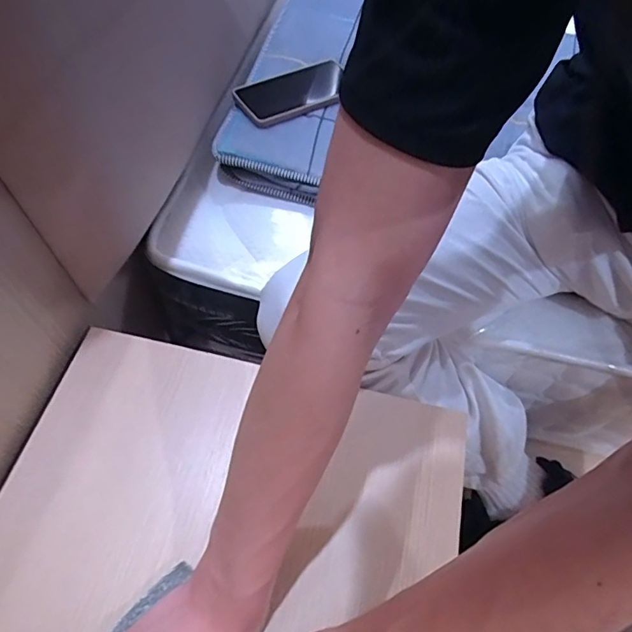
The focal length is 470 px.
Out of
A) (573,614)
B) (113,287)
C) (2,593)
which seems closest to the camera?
(573,614)

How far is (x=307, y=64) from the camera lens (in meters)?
0.673

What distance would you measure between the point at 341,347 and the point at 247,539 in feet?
0.515

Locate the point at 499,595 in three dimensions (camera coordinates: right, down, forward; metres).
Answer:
(0.098, 0.150, 0.252)

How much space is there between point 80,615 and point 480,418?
0.430 meters

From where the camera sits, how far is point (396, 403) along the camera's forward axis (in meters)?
0.465

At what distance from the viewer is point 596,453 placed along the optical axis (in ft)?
2.292

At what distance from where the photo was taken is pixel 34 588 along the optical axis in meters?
0.382

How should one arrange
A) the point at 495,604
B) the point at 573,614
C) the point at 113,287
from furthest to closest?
1. the point at 113,287
2. the point at 495,604
3. the point at 573,614

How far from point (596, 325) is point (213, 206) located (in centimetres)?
48.9

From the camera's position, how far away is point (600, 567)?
22.5 cm

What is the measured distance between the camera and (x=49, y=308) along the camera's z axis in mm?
454

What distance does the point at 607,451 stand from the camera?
691 millimetres

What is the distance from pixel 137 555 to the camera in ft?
1.310

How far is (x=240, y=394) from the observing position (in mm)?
478

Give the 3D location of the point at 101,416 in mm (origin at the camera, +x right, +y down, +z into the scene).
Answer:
(-209, 98, 459)

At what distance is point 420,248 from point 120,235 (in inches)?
14.71

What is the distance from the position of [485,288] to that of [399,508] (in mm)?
243

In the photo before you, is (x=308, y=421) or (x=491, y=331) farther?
(x=491, y=331)

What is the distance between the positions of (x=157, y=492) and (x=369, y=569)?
7.85 inches

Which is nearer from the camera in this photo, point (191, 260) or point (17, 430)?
point (17, 430)

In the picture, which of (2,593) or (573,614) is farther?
(2,593)

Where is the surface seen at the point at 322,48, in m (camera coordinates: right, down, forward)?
(0.009, -0.392, 0.689)
